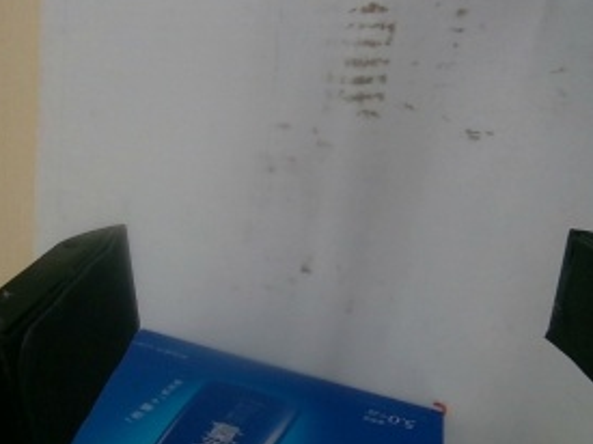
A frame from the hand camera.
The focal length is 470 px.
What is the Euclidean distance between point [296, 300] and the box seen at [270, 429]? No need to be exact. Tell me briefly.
About 0.10m apart.
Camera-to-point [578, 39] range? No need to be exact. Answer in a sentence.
Its depth is about 0.27m.
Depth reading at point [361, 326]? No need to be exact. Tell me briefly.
Close to 0.33m.
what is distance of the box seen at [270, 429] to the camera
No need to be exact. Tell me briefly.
About 0.27m from the camera.
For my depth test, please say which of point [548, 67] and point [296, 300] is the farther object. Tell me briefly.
point [296, 300]
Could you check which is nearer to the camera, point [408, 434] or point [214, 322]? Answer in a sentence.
That would be point [408, 434].
